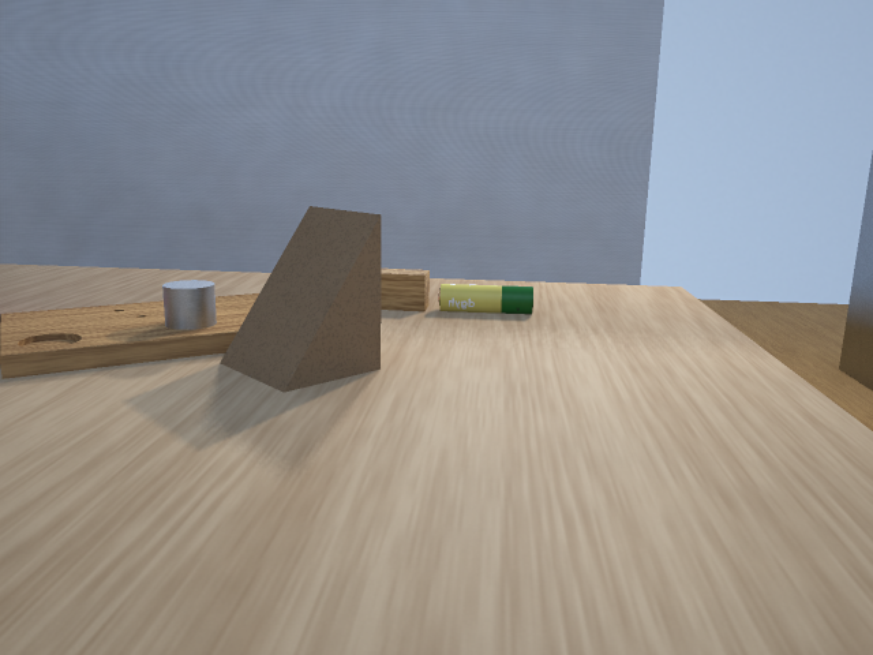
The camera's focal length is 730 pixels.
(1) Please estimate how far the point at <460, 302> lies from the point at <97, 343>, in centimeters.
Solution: 25.2
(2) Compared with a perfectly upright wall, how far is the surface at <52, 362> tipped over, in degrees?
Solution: 0
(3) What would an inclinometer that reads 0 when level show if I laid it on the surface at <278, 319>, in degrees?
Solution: 54
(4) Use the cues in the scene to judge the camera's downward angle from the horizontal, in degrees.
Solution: 14
